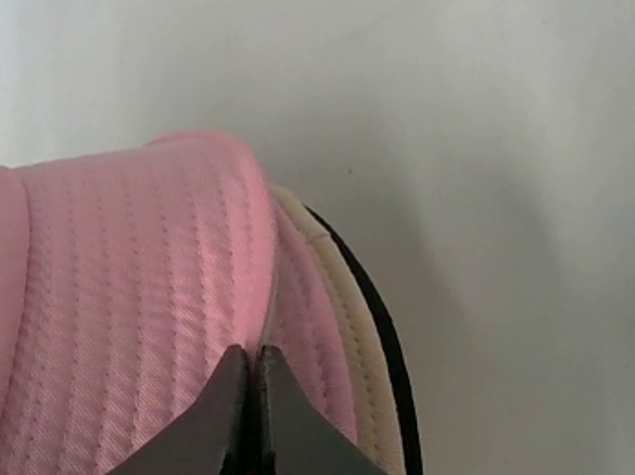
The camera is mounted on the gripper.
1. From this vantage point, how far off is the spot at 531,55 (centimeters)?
About 24.7 cm.
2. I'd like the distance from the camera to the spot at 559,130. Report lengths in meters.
About 0.237 m.
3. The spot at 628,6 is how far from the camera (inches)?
About 9.0 in.
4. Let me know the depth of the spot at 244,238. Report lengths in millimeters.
About 160 mm.
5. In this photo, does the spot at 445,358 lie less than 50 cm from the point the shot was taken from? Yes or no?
Yes.
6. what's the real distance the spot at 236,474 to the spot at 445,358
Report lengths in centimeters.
About 17.9 cm.
